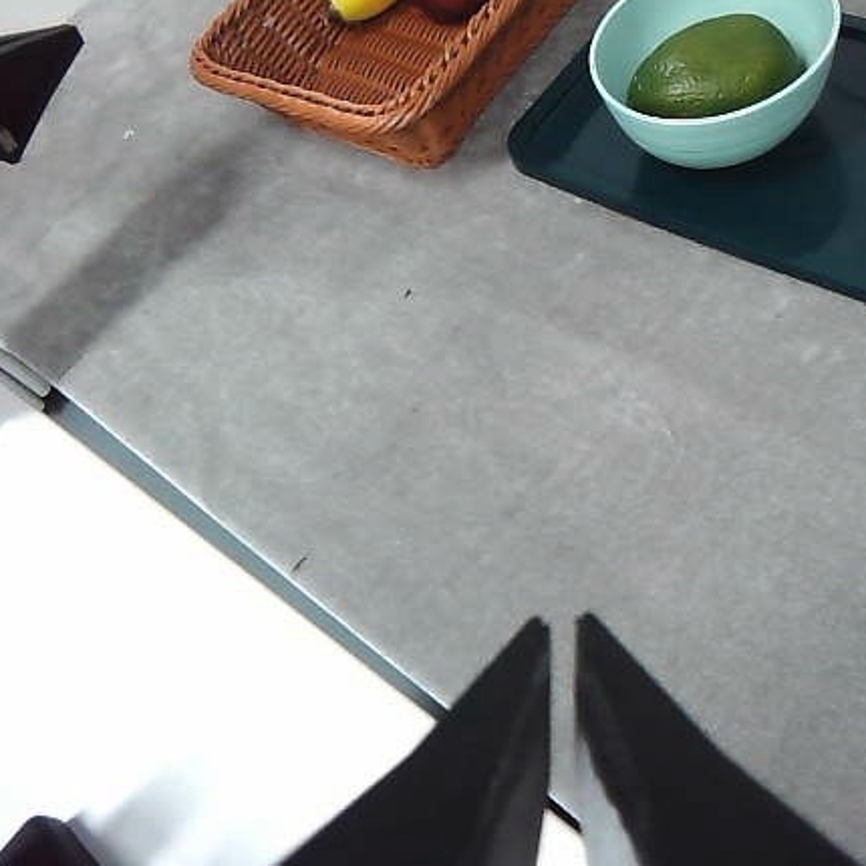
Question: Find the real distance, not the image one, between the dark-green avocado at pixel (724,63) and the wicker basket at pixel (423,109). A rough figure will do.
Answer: about 154 mm

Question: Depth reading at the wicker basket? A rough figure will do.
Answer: about 472 mm

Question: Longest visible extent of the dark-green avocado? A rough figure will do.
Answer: about 79 mm

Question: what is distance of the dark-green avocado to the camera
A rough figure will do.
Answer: about 431 mm

